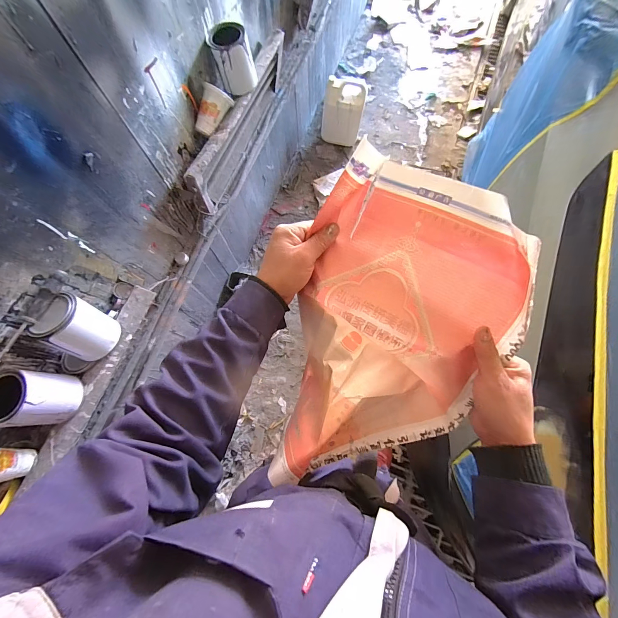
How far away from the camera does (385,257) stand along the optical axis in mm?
401

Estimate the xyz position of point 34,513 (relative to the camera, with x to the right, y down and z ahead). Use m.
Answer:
(-0.209, 0.156, 0.228)

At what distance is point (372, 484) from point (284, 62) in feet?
5.033

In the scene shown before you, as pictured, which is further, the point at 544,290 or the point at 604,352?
the point at 544,290

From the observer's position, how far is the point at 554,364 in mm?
656

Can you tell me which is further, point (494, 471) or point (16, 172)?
point (16, 172)

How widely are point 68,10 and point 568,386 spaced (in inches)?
46.28

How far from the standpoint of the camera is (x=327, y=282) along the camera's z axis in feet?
1.355

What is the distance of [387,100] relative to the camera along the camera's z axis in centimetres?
197.7

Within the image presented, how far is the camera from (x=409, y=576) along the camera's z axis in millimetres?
229

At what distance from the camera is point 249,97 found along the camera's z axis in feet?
3.025

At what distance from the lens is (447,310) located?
0.387 metres

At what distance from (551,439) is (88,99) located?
1183 millimetres

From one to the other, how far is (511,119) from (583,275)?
2.307ft

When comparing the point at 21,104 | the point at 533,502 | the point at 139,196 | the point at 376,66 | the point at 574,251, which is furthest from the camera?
the point at 376,66

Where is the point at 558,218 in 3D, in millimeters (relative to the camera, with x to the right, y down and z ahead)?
(616, -222, 737)

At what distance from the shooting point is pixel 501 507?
1.103ft

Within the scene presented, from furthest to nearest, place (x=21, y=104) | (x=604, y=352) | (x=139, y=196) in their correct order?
(x=139, y=196) → (x=604, y=352) → (x=21, y=104)

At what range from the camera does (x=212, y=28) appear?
31.53 inches

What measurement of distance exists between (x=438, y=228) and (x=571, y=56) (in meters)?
0.868

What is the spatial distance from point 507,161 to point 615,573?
3.651 ft

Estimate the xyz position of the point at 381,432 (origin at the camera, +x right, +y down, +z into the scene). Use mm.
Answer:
(100, 172, 416)
